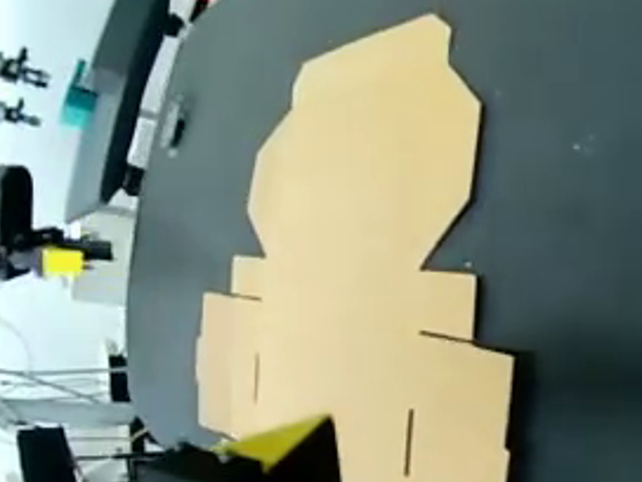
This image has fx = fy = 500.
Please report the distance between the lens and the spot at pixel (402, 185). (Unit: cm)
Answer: I'd say 32.5cm.
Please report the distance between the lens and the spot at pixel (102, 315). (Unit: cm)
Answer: I'd say 298.4cm.
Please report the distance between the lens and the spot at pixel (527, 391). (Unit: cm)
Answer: I'd say 23.0cm.
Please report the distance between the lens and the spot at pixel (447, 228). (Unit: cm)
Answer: I'd say 28.8cm.
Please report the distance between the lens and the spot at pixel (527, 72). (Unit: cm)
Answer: I'd say 25.8cm.
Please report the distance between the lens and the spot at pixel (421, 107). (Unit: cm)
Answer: I'd say 32.3cm.
